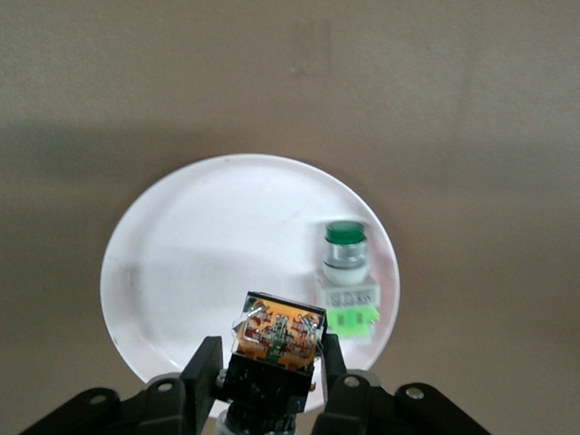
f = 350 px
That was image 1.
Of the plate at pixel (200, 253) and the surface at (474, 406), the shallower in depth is the plate at pixel (200, 253).
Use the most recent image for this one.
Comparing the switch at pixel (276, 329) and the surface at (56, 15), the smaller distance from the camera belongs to the switch at pixel (276, 329).
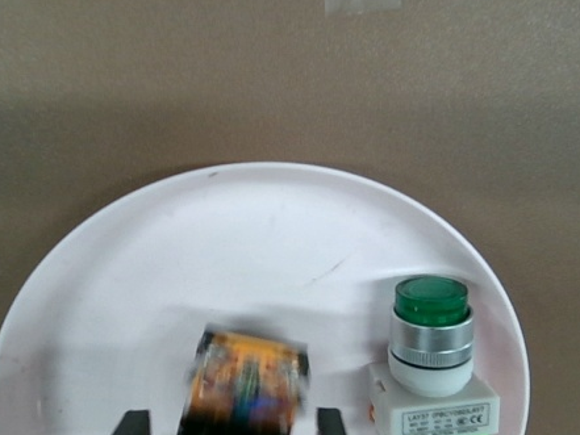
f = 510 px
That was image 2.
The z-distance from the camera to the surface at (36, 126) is 16 centimetres.
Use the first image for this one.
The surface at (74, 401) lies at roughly 11 centimetres from the camera.
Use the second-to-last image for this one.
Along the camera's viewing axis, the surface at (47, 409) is 25 centimetres out.
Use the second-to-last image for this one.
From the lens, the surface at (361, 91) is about 21 centimetres away.
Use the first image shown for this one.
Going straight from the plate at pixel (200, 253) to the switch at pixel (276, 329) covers 10 centimetres.
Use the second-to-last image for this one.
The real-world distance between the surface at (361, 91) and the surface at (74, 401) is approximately 20 centimetres.
